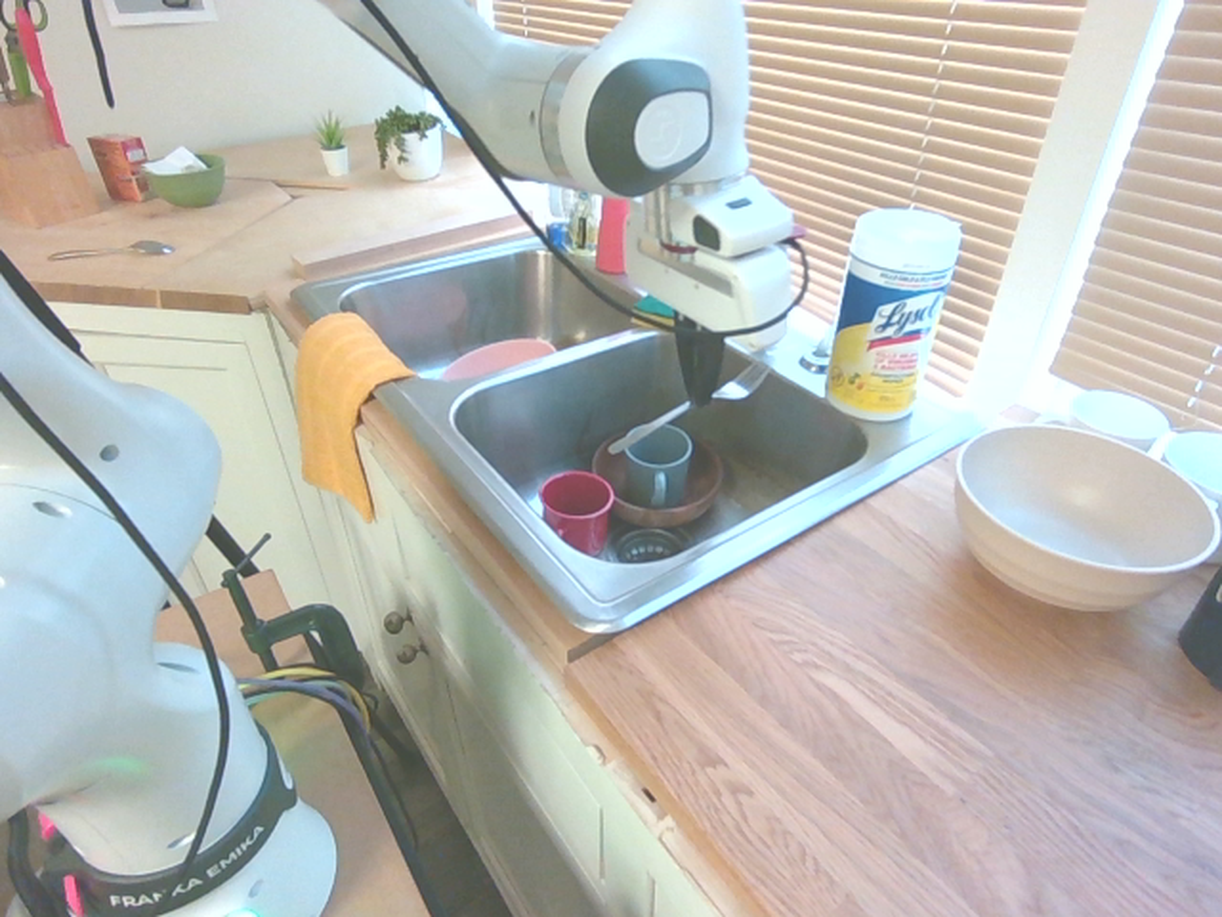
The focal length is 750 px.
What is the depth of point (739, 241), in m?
0.57
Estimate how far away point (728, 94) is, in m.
0.55
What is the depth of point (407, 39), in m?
0.44
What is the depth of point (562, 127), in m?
0.51
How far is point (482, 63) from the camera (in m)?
0.51
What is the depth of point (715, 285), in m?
0.63
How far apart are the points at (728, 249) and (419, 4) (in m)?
0.28
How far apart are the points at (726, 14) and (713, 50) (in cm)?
2.8
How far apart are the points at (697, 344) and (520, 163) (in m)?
0.24
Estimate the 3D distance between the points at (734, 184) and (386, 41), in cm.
27.5
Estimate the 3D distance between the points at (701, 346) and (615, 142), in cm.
24.4
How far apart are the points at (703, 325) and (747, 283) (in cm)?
10.0
